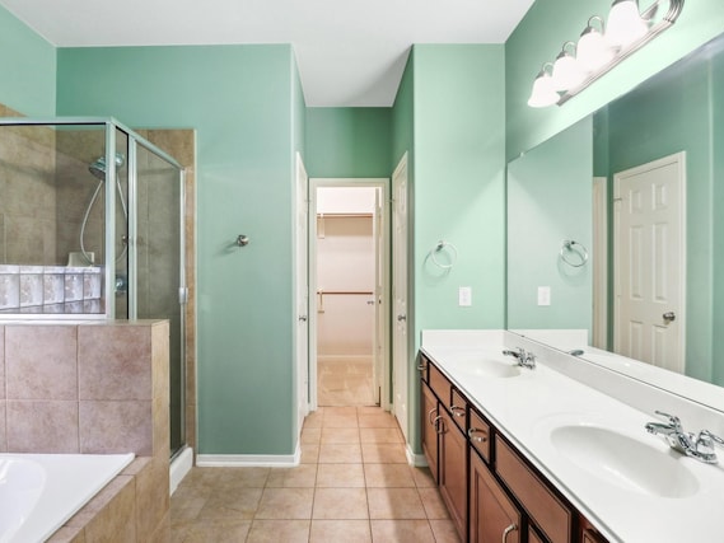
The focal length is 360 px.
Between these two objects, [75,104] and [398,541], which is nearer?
[398,541]

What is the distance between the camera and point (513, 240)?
2218mm

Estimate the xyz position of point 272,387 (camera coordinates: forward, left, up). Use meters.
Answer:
(2.29, 0.58, -0.74)

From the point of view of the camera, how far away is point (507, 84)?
89.9 inches

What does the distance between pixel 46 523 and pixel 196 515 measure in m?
1.06

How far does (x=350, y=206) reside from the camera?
4.73 m

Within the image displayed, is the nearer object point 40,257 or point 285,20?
point 40,257

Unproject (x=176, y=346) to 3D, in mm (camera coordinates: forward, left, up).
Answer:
(2143, 1138, -458)

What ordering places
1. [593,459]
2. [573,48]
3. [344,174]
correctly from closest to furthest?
[593,459], [573,48], [344,174]

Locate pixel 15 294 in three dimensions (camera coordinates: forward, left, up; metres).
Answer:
(1.57, 1.59, -0.10)

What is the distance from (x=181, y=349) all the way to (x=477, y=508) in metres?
1.81

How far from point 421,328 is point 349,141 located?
183 cm

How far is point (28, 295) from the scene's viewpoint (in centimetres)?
160

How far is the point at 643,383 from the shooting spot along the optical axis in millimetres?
1284

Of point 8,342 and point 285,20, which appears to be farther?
point 285,20

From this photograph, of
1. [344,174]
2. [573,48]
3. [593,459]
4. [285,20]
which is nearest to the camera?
[593,459]

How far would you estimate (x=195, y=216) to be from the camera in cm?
224

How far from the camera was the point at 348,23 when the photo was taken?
6.93ft

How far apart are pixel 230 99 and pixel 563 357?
2411 mm

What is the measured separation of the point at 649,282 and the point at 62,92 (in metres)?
3.35

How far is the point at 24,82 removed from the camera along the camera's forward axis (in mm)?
2063

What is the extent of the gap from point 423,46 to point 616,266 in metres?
1.74

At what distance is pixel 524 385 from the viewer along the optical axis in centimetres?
156
